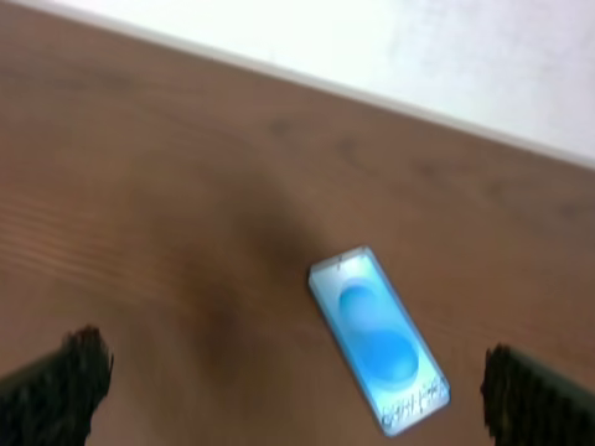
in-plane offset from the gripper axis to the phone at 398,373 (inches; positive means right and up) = 3.5, -7.8
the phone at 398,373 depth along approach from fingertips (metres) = 0.186
